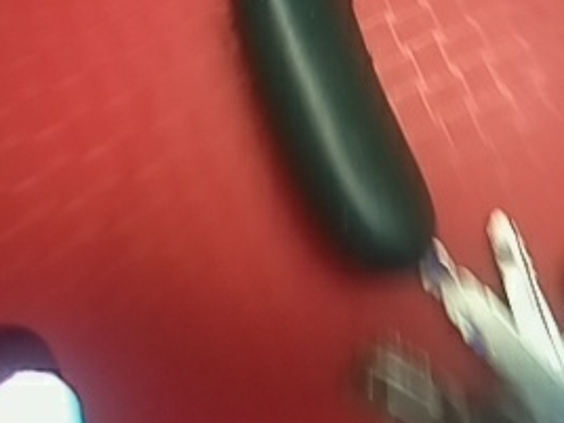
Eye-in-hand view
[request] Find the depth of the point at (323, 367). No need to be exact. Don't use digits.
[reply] fifteen centimetres
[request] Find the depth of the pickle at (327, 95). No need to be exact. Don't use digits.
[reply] thirteen centimetres
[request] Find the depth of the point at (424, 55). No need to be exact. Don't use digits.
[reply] fifteen centimetres
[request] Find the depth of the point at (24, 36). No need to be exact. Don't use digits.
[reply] fifteen centimetres
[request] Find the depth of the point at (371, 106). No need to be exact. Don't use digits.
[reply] fourteen centimetres
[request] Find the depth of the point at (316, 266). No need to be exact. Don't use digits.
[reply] fifteen centimetres
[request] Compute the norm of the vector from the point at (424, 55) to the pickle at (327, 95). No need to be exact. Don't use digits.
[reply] three centimetres
